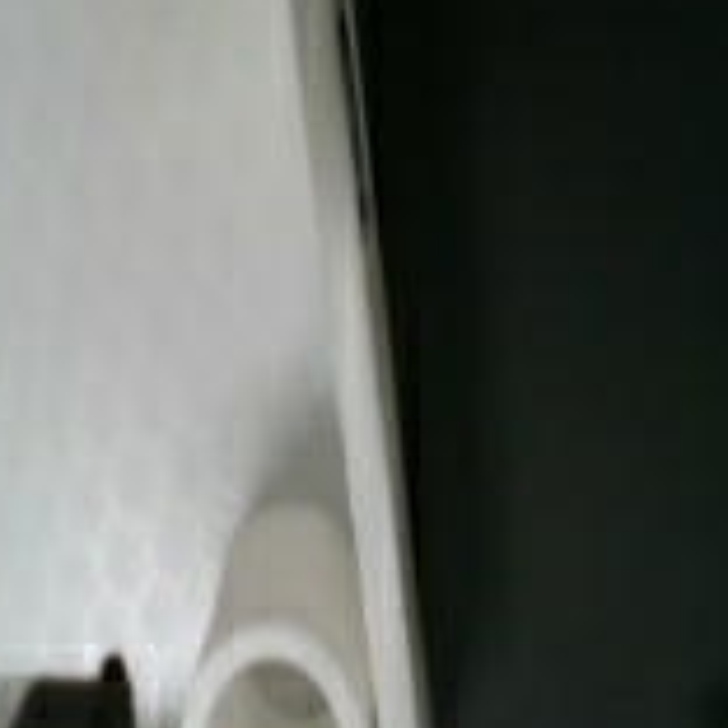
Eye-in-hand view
the white panel at (95, 245) vs point (366, 525) nearer camera ... Point (366, 525).
point (623, 263) distance from point (361, 343) ... 2 in.
point (347, 268) z-depth ... 4 in.
Euclidean distance point (347, 268) to the white panel at (95, 245) ... 2 in.
Euclidean distance point (408, 53) to point (366, 525) ... 2 in.
depth reading for point (623, 263) ... 6 in.
distance camera to point (464, 259) ... 6 in.
